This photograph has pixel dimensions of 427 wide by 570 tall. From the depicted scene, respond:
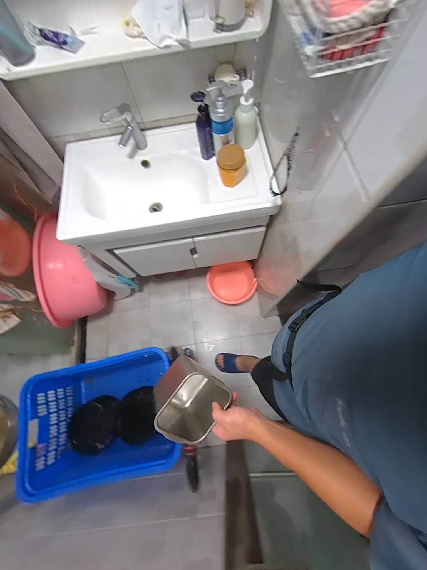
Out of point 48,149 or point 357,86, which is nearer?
point 357,86

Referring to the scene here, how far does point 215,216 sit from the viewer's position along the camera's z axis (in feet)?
2.467

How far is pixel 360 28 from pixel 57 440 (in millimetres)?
1549

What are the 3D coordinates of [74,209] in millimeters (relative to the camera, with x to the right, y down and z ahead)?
(-509, -275, 781)

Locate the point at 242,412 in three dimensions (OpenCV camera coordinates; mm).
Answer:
(61, 268, 448)

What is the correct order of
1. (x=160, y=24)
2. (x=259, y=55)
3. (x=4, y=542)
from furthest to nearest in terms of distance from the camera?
1. (x=4, y=542)
2. (x=259, y=55)
3. (x=160, y=24)

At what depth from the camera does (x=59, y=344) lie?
4.412ft

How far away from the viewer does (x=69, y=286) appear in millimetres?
1066

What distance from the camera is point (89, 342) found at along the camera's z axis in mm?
1431

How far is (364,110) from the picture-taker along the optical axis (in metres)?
0.335

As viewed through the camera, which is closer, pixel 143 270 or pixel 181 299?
pixel 143 270

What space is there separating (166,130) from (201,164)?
20.4 cm

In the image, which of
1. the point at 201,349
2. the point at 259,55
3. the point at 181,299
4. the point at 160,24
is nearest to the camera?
the point at 160,24

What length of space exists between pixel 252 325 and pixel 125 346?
0.827 meters

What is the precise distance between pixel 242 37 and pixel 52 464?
166.8cm

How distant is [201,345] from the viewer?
1.394 m

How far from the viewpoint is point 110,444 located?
1.029m

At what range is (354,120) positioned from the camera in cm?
34.8

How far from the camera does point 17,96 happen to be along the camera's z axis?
2.320 feet

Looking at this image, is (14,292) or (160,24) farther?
(14,292)

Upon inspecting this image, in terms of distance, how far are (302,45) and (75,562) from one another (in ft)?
4.144

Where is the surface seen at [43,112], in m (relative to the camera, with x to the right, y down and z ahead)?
(-0.615, -0.623, 0.771)

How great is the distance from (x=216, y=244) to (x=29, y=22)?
893 mm
